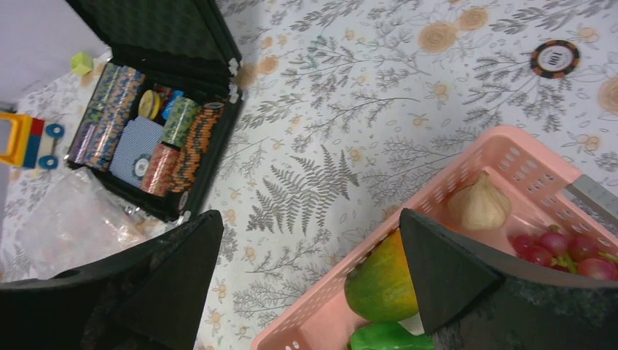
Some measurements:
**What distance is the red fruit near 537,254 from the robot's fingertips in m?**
about 0.213m

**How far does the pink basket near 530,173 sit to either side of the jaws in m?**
right by 0.176m

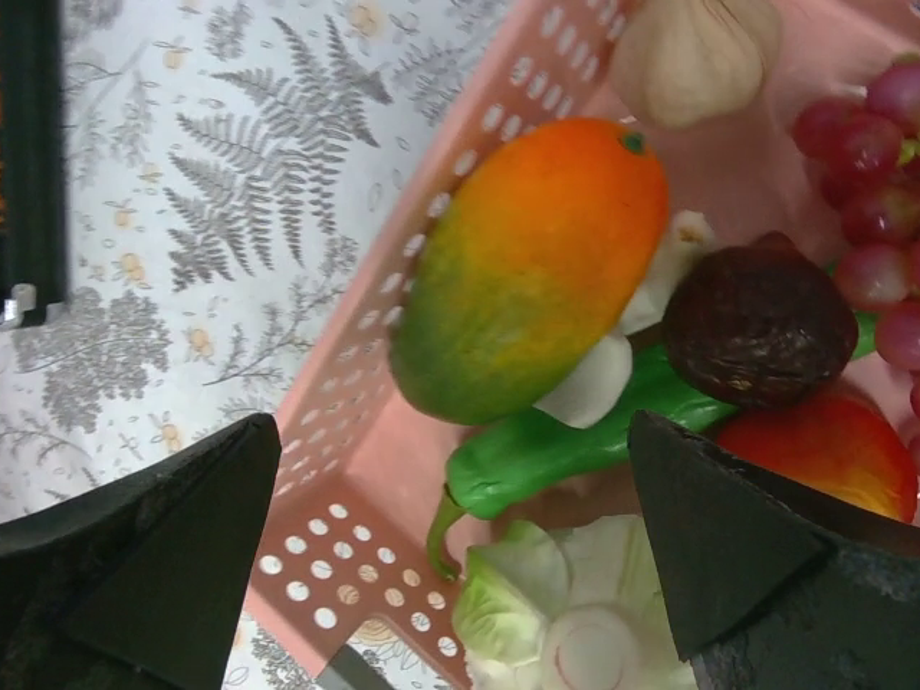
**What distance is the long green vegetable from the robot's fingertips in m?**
about 0.090m

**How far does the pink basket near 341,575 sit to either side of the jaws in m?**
left by 0.046m

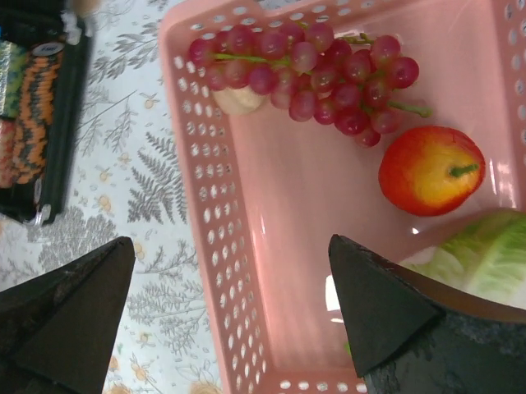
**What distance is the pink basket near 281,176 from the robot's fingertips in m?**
about 0.151m

